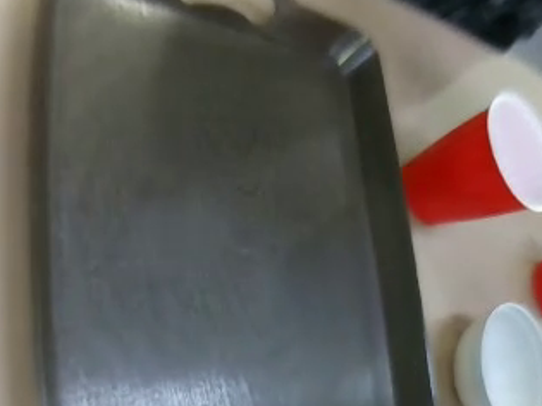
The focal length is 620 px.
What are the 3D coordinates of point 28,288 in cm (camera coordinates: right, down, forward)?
(-13.1, 4.3, 31.7)

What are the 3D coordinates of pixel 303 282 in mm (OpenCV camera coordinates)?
(23, 55, 429)

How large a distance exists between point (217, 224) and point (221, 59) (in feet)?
0.415

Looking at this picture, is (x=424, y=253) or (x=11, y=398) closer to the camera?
(x=11, y=398)

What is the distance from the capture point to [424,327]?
44.2 cm

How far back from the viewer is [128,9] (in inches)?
16.05

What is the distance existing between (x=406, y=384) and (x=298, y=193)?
0.531ft

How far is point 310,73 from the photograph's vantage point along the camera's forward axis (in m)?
0.498

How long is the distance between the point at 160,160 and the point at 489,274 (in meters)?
0.337

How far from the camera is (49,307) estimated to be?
31.6 cm

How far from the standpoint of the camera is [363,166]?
493 millimetres

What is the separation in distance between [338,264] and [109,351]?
18.8cm

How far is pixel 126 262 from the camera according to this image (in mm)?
354

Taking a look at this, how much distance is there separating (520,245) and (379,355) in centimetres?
25.1

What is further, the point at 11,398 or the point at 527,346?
the point at 527,346

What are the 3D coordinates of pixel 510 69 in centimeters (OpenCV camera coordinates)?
(28.9, -17.0, 71.9)

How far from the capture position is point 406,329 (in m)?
0.448

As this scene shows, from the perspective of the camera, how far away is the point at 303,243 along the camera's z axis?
44.0 centimetres

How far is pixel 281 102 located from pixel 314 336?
0.176m

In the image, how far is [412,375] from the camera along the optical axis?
0.438 metres

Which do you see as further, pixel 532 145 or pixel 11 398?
pixel 532 145
